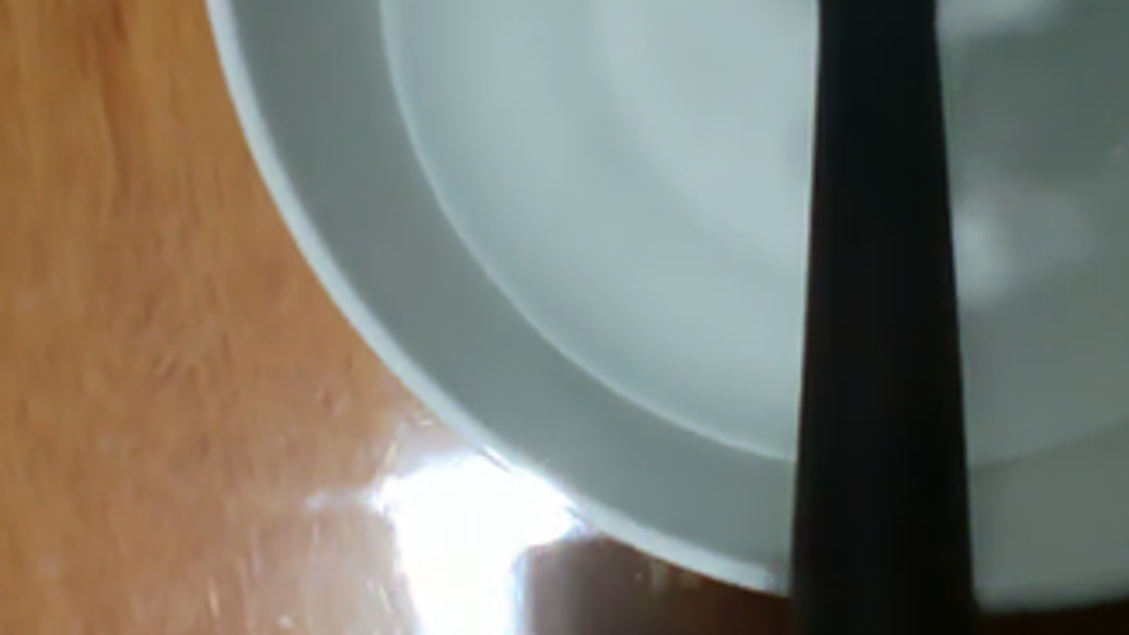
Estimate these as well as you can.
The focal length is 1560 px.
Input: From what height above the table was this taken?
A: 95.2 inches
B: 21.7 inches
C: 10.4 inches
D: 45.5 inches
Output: C
